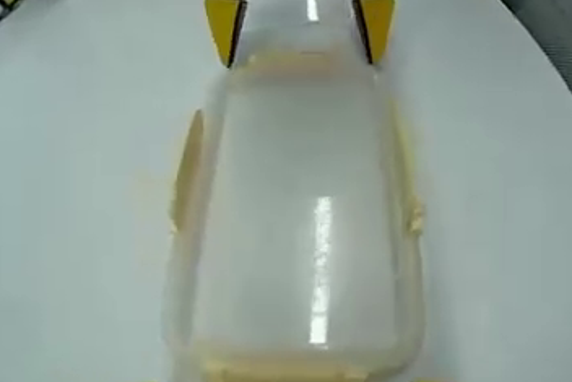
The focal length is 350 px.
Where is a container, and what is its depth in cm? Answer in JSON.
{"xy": [294, 293], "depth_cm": 14.3}
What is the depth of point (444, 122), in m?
0.176
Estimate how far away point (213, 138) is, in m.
0.185
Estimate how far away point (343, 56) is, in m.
0.209
